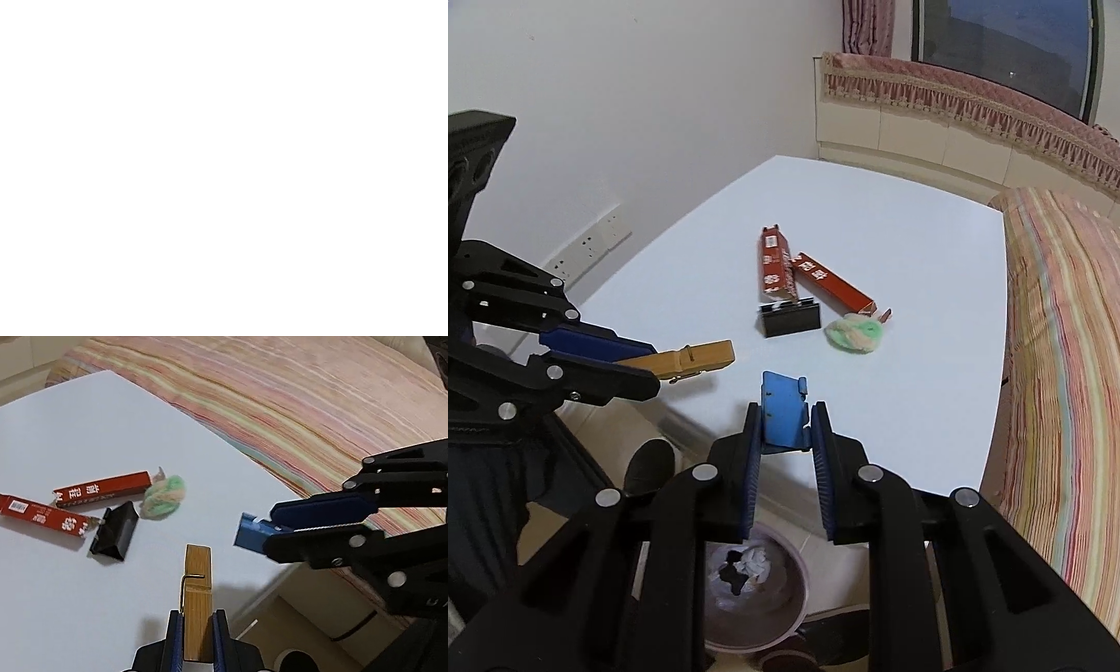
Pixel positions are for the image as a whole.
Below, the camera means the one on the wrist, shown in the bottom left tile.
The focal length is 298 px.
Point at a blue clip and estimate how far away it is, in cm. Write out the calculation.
Location: (249, 533)
Opposite edges: (257, 553), (267, 520)
Span in pixels = √((267 - 257)² + (553 - 520)²) = 34 px
Real span ≈ 1.9 cm
Distance = focal length × real span / span in pixels = 298 × 1.9 / 34 = 16.7 cm
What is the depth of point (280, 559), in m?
0.15
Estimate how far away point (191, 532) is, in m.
0.22
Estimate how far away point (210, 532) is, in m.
0.22
